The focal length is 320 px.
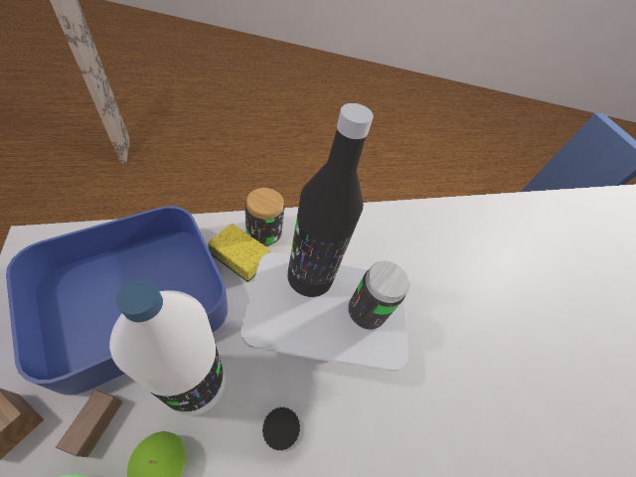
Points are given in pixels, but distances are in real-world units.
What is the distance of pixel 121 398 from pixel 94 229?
27.8 cm

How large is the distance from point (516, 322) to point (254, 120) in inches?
84.45

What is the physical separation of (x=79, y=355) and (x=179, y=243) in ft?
0.781

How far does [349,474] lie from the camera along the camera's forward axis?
18.24 inches

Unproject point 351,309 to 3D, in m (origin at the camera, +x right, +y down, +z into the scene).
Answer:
(0.050, 0.107, 0.484)

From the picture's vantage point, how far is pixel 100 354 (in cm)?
50.0

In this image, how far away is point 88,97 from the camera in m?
2.190

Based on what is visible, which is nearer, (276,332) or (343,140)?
(343,140)

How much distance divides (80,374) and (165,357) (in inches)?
9.49

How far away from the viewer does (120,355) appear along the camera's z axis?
0.928 ft

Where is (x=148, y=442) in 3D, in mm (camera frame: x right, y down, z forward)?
(-212, 256, 403)

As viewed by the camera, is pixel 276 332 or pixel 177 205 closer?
pixel 276 332

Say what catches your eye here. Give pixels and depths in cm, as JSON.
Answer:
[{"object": "bottle", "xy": [329, 208], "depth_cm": 34.9}, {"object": "jar", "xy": [264, 216], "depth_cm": 58.9}, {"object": "cap", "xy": [280, 428], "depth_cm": 47.2}, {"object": "block", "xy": [89, 424], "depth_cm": 42.0}]

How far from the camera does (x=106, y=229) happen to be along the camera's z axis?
561 mm

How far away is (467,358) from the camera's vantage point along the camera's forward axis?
0.595 metres

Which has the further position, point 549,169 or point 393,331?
point 549,169

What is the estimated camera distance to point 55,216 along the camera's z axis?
1623 mm

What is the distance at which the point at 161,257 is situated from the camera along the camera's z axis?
61.2cm
